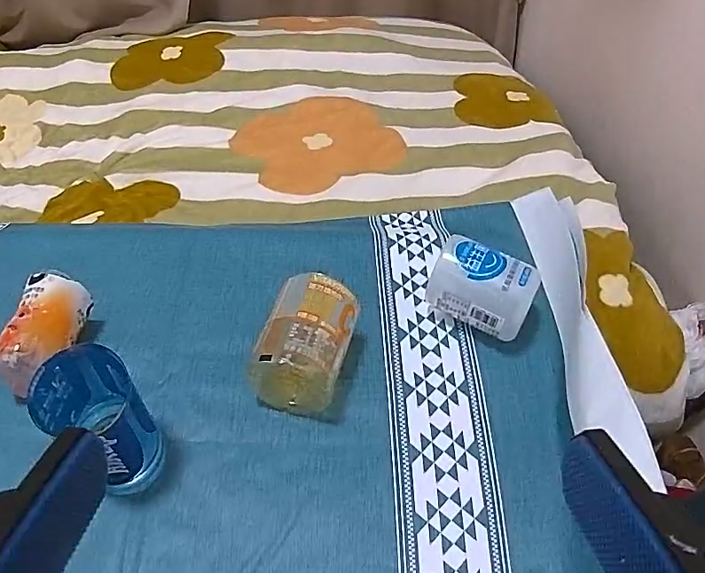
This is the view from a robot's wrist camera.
The spot at x=74, y=85 has a depth from the camera of 1024mm.
The spot at x=150, y=66 and the spot at x=34, y=113 are 276mm apart.
In the real scene, the spot at x=74, y=85 and the spot at x=307, y=326 are separated by 1005mm, point to point.
In camera coordinates, the spot at x=5, y=299 has a depth of 420mm.
Between the spot at x=50, y=48 and the spot at x=5, y=299, the distance is 1051mm.
